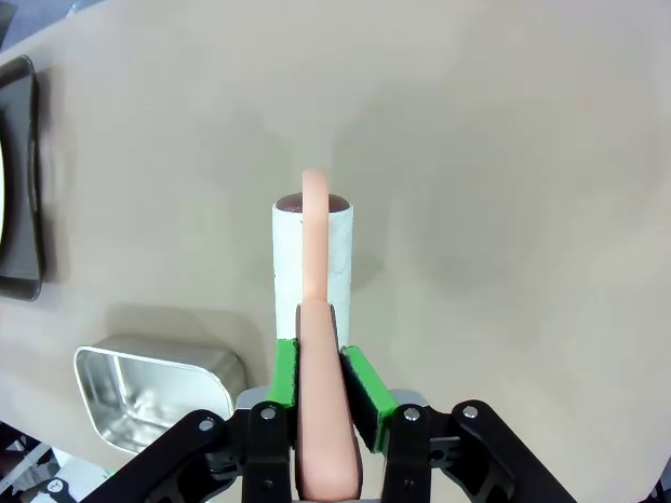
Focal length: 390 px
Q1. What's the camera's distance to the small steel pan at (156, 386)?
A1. It's 15.2in away.

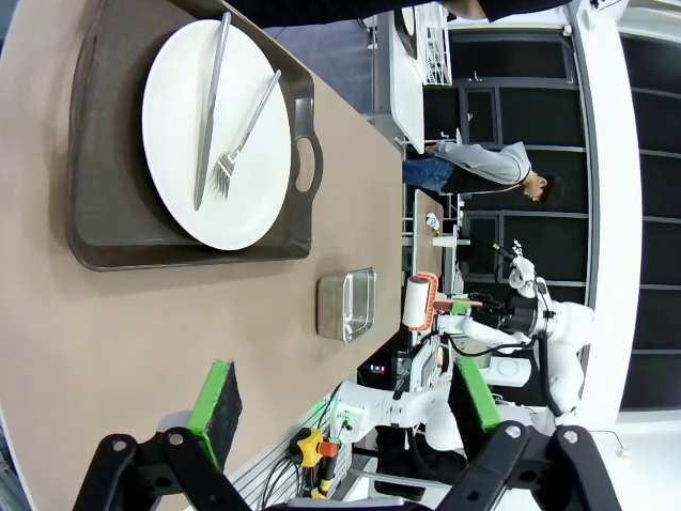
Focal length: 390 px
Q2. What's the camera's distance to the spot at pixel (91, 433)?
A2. It's 10.0in away.

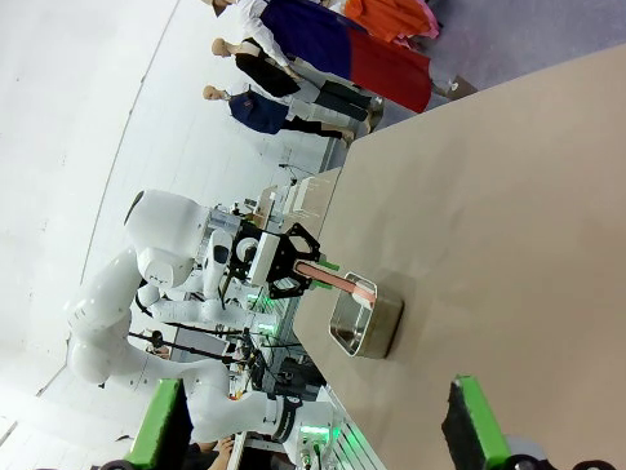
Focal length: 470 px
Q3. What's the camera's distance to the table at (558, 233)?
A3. It's 17.8in away.

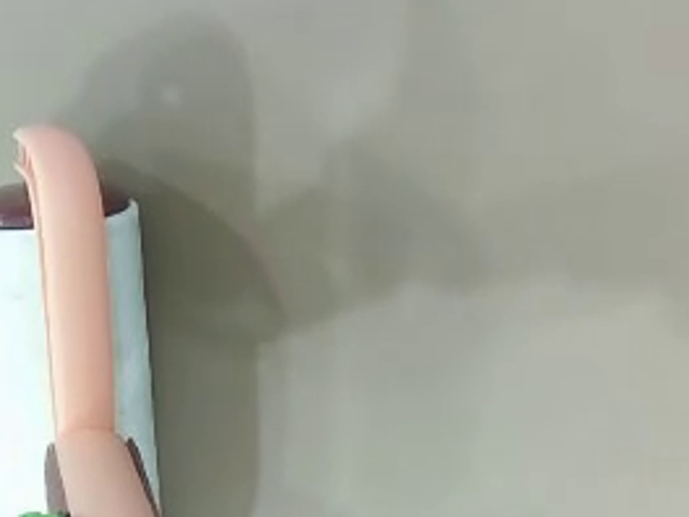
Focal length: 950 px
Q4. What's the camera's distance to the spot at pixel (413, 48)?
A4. It's 7.8in away.

